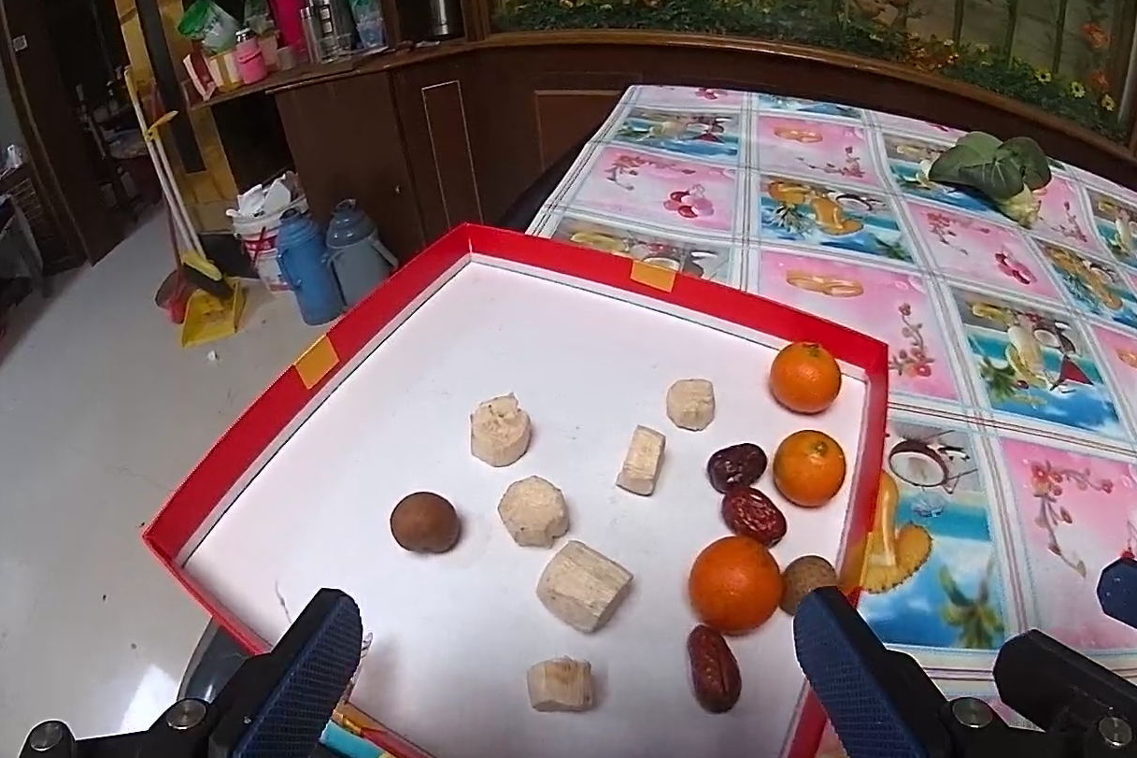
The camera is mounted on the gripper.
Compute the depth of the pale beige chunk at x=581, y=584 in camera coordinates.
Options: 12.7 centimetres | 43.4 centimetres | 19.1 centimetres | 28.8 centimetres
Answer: 19.1 centimetres
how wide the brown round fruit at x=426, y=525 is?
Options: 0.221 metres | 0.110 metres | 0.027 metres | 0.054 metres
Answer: 0.027 metres
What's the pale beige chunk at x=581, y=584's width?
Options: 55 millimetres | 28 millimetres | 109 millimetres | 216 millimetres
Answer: 28 millimetres
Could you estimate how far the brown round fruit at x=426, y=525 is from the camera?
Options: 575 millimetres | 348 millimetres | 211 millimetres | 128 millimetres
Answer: 211 millimetres
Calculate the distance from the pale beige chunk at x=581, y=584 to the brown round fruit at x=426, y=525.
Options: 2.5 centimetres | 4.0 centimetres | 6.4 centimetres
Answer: 6.4 centimetres
